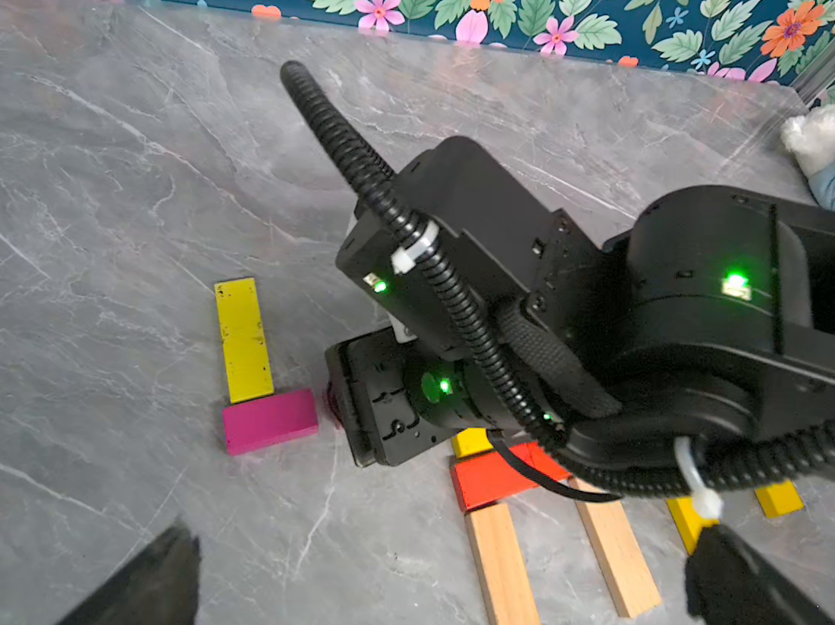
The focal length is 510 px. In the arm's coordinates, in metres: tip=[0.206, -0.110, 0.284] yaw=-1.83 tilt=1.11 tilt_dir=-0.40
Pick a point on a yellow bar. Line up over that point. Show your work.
Yellow bar: at (240, 324)
Going straight down, the gripper lands at: (336, 619)
Offset right in the picture ≈ -0.092 m
Offset up in the picture ≈ 0.169 m
Picture right, in the arm's axes = (cos(yaw), sin(yaw)) = (cos(-1.83), sin(-1.83)) = (-0.256, -0.967)
Picture up, in the arm's axes = (-sin(yaw), cos(yaw)) = (0.967, -0.256)
Move = offset right × picture right + offset up × picture up = -0.092 × (-0.256, -0.967) + 0.169 × (0.967, -0.256) = (0.187, 0.046) m
Target = tip + move = (0.206, -0.110) + (0.187, 0.046) = (0.393, -0.064) m
Distance to move = √(0.187² + 0.046²) = 0.193 m
Already lined up (within 0.02 m)? 0.193 ≥ 0.02, so no
